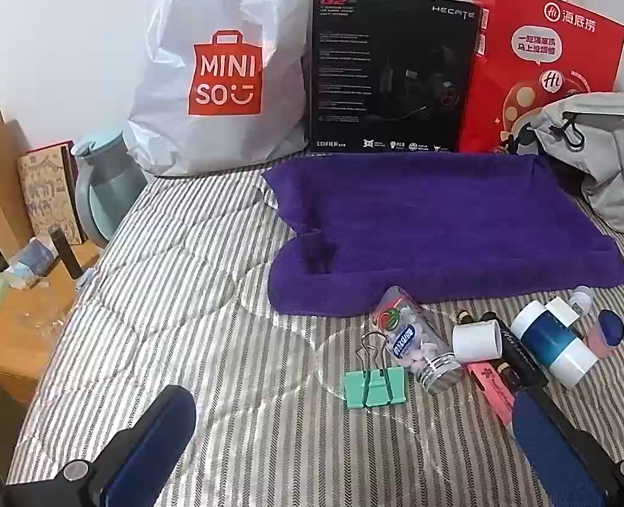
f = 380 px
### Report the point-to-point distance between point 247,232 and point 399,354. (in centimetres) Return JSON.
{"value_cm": 21.2}

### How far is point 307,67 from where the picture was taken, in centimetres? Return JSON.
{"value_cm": 45.3}

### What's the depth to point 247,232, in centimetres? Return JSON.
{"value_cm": 39.7}

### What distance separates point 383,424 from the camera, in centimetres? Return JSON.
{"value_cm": 23.2}

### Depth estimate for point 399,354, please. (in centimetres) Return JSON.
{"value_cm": 26.0}

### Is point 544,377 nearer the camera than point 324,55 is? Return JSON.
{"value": true}

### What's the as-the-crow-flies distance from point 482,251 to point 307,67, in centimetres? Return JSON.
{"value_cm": 31.8}

